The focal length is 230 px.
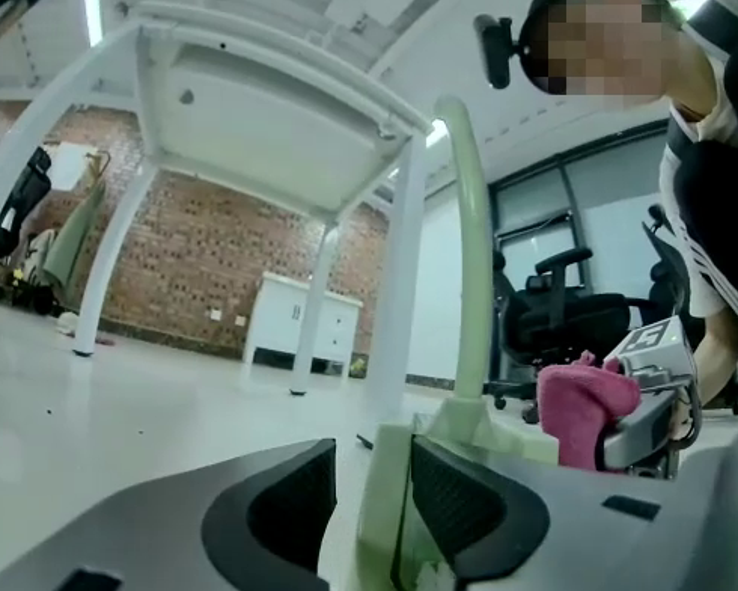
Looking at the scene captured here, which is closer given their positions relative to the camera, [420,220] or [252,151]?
[420,220]

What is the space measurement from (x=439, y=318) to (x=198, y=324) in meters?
2.499

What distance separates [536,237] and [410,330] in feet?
8.130

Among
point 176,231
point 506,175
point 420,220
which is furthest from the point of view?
point 506,175

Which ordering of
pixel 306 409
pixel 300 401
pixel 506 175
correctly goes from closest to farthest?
pixel 306 409
pixel 300 401
pixel 506 175

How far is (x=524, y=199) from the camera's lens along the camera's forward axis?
2343 millimetres

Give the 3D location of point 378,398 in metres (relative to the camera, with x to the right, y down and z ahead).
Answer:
(0.016, 0.165, 0.340)

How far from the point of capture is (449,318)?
2.400 m

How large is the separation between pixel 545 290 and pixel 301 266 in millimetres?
2499

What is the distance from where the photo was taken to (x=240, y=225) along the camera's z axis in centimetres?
224.4

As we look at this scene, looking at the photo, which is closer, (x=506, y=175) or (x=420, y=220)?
(x=420, y=220)

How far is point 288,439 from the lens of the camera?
0.318m

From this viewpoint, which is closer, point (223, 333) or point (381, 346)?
point (381, 346)

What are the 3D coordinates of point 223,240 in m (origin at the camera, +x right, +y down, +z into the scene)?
(-1.482, -0.595, 2.120)

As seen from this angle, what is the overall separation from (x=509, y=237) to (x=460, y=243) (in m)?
0.573

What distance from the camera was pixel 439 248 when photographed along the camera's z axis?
2849 millimetres

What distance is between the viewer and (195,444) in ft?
0.724

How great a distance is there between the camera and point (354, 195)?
770mm

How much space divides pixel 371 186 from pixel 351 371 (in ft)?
6.516

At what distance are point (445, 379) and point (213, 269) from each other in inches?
102.15

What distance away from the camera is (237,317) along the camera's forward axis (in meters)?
2.073

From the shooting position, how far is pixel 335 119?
1.485ft

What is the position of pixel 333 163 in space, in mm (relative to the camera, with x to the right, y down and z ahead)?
(-107, -401, 651)
